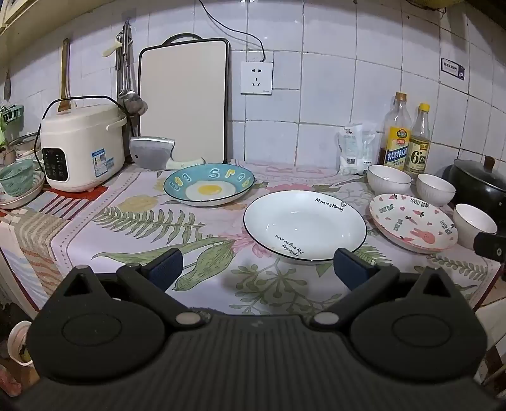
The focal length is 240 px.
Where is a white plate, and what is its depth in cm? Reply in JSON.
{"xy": [305, 226], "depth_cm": 40.1}
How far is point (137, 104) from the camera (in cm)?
58.8
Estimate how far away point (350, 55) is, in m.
0.532
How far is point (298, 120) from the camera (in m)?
0.637
